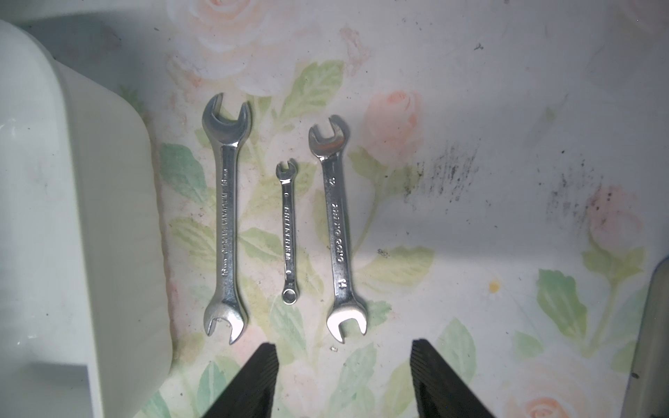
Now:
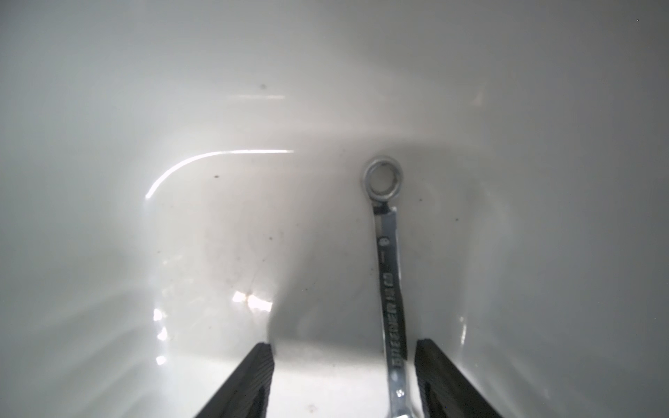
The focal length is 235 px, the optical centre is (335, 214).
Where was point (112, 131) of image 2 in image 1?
out of view
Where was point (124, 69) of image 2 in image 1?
out of view
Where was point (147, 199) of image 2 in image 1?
out of view
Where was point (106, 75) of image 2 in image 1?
out of view
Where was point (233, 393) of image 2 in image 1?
on the gripper
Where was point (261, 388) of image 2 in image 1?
on the gripper
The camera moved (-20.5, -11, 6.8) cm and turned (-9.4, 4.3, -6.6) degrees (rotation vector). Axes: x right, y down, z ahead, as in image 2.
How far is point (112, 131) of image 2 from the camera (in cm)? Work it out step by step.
In image 1: out of view, so can't triangulate
Depth ≈ 7.8 cm
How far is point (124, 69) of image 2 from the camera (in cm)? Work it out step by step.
In image 1: out of view, so can't triangulate
Depth ≈ 7.4 cm
